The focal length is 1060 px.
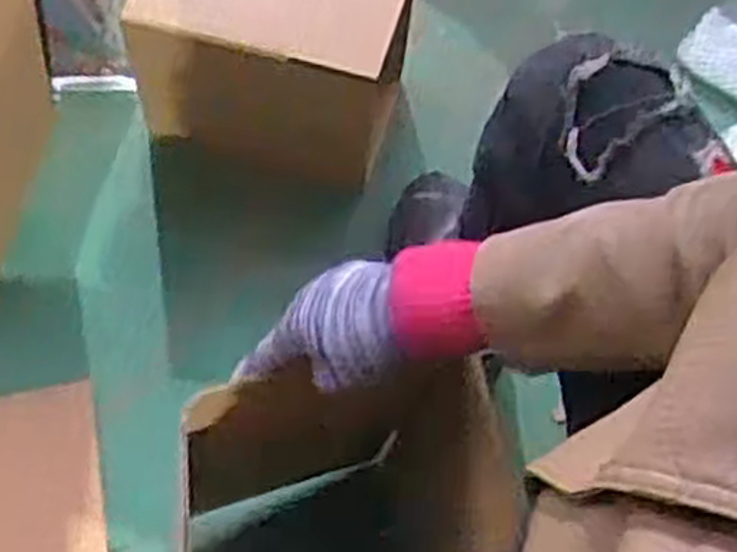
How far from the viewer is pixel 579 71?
2.028 ft

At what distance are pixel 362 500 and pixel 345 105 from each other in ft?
1.295

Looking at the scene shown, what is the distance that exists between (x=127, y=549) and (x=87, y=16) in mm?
526

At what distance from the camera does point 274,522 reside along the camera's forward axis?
95.4 cm

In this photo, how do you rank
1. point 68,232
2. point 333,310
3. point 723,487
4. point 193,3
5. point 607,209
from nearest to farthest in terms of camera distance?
point 723,487, point 607,209, point 333,310, point 193,3, point 68,232

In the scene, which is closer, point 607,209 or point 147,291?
point 607,209

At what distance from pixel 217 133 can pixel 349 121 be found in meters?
0.137

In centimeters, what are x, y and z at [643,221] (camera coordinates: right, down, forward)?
(13.7, -2.7, 53.1)

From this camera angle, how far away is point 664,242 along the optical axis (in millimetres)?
519

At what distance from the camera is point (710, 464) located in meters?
0.272

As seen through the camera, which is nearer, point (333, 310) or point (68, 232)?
point (333, 310)

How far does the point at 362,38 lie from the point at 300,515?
42.5cm

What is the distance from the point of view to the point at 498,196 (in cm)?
70.3

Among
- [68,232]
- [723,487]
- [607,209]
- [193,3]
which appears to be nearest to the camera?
[723,487]

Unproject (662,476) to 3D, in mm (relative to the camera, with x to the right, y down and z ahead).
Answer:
(76, 51, 277)

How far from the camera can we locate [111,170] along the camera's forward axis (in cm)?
109.3

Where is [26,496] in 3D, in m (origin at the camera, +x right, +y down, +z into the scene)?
(-0.300, 0.193, 0.934)

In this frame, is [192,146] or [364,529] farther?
[192,146]

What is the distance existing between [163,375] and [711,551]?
2.662 feet

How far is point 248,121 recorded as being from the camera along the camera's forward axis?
107.1 cm

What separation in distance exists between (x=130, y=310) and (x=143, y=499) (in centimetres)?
19.3

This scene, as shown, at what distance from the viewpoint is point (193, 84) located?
102.1 cm

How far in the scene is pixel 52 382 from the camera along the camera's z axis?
1006mm
